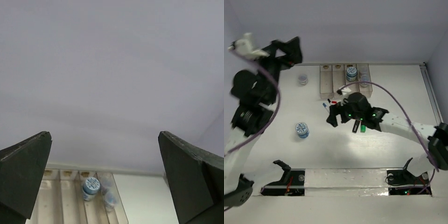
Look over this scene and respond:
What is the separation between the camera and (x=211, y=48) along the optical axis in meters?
0.665

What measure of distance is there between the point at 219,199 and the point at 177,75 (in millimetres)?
688

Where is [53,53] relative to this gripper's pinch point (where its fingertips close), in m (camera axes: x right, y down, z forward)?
(-0.168, -0.193, 0.399)

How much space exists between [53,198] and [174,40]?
702 millimetres

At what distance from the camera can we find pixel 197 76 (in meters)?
0.724

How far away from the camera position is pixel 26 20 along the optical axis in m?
0.483

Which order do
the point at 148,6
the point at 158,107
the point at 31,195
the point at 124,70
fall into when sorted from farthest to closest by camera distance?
the point at 158,107, the point at 124,70, the point at 148,6, the point at 31,195

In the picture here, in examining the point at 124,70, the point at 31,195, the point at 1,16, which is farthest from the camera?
the point at 124,70

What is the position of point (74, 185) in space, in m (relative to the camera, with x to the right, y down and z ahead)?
(-0.156, 0.300, 0.742)

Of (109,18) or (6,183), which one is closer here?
(6,183)

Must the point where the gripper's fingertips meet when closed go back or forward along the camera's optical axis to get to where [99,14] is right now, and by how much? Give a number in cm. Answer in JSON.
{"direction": "forward", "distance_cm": 36.7}

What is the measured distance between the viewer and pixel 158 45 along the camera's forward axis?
61.0 centimetres

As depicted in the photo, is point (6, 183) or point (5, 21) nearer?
point (6, 183)

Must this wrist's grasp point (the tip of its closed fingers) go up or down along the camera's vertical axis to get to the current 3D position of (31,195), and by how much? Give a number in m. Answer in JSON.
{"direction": "down", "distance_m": 0.035}

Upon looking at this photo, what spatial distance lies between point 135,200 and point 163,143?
0.773 metres

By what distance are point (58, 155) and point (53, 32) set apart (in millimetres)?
501

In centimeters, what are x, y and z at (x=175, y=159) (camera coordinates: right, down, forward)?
(4.0, 3.0, 11.3)

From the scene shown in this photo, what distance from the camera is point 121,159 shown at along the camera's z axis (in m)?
0.905

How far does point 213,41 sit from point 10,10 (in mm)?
653

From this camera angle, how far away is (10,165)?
0.092 m

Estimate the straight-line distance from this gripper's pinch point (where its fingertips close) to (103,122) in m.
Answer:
0.596

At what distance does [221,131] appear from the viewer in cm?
85.8

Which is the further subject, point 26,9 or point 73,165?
point 73,165

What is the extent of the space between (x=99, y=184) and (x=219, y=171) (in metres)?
0.699

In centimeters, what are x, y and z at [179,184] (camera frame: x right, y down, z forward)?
(4.0, 4.3, 10.7)

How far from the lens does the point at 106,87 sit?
2.153 ft

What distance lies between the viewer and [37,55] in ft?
1.771
